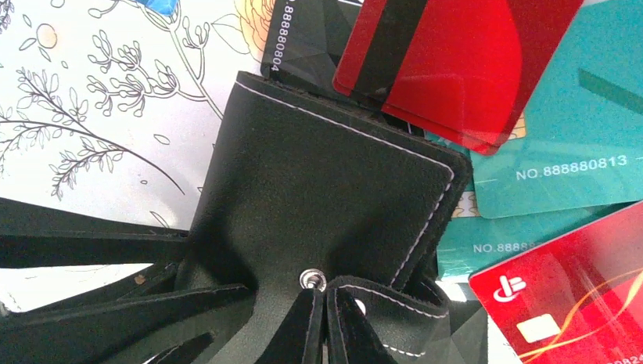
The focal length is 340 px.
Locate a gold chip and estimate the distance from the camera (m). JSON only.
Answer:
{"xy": [539, 329], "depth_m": 0.110}

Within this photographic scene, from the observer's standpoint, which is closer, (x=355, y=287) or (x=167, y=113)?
(x=355, y=287)

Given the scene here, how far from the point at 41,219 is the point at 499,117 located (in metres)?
0.13

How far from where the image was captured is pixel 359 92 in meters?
0.10

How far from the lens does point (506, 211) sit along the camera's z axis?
0.336 ft

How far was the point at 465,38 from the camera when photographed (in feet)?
0.31

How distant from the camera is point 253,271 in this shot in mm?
106

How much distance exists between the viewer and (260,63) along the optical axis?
11.1 cm

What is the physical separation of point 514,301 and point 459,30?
8.7 cm

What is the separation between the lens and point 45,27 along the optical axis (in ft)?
0.41

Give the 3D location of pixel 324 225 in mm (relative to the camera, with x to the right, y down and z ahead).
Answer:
(1, 12, 97)

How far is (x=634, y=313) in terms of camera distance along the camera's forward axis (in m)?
0.10

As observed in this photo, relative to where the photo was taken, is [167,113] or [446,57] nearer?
[446,57]

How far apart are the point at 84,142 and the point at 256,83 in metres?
0.09

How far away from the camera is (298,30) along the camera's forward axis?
0.11m

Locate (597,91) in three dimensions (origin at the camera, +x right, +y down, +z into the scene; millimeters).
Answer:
(75, -24, 90)

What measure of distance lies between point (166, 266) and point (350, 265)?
6.8 centimetres
